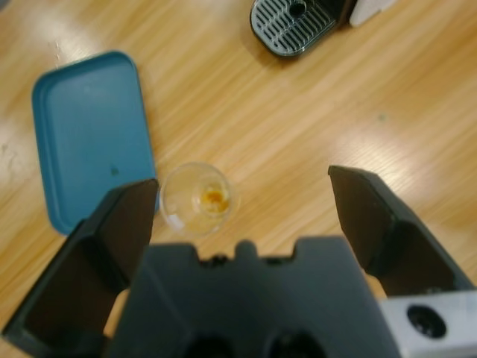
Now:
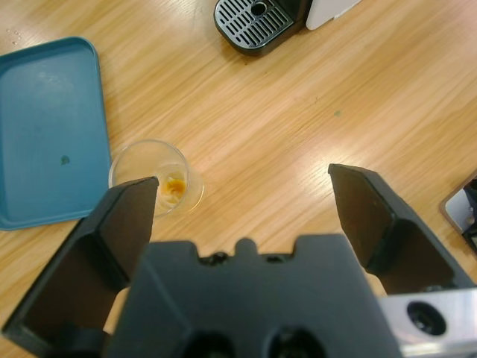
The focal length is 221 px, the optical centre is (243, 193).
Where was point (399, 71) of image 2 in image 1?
[452, 68]
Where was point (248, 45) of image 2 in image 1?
[286, 51]
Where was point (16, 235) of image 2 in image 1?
hidden
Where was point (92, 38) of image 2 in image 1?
[131, 49]
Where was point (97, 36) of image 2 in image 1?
[135, 46]
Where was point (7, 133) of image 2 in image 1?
[60, 146]
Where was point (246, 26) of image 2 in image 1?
[284, 30]
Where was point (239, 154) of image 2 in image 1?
[276, 162]
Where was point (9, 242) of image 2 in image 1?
hidden
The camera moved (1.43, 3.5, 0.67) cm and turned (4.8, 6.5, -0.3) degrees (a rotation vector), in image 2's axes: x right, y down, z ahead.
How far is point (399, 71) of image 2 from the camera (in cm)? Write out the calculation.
Same point in image 1: (452, 68)
Lens distortion: too large to triangulate
Depth ≈ 28.6 cm
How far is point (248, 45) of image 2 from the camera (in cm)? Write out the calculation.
Same point in image 1: (286, 51)
Lens distortion: small
Corrected for the turn = (286, 51) rotated by (-4.8, -6.5, 0.3) degrees = (260, 78)
Parallax in y = 78 − 45 = 33 px
Pixels from centre = 78 − 193 = -115 px
Depth = (focal length × move down − pixels from centre × move ahead) / parallax = (221 × 3.5 − (-115) × 0.67) / 33 = (773.5 − (-77.05)) / 33 = 850.55 / 33 = 25.8 cm
